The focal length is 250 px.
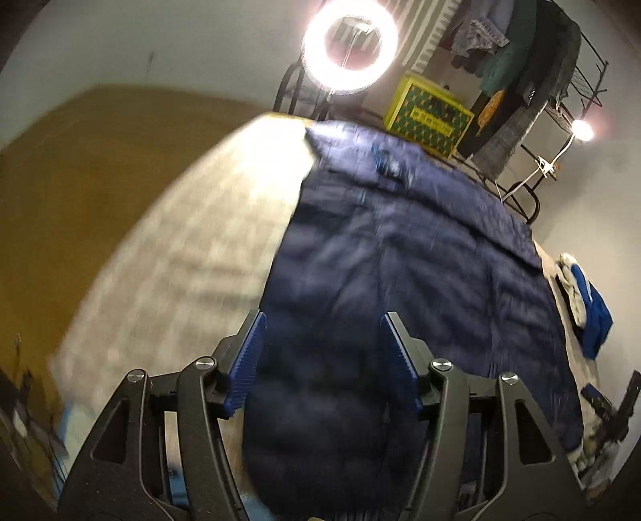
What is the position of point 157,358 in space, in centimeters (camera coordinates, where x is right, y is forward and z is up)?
(-12.9, 15.3, -7.9)

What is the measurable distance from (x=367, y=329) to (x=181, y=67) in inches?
78.39

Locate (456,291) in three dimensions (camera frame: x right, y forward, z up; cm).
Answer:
(15.8, 25.4, -3.8)

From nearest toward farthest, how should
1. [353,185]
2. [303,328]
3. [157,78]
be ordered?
[303,328] → [353,185] → [157,78]

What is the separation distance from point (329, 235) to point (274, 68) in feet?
4.89

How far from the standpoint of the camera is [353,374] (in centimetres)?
17.4

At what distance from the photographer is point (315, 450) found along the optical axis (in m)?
0.13

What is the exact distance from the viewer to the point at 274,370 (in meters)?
0.17

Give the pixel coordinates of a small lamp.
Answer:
(582, 129)

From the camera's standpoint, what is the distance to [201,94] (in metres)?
1.33

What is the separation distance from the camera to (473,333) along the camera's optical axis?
228 mm

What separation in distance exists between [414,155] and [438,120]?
594 mm

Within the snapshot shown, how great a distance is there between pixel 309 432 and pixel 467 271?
0.875 feet

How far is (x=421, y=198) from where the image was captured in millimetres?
363

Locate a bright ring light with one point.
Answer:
(349, 48)

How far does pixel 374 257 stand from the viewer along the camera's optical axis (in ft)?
0.83

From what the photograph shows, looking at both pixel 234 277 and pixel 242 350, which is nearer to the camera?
pixel 242 350

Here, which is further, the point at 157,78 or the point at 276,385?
the point at 157,78

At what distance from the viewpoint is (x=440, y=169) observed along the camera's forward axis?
0.48 metres
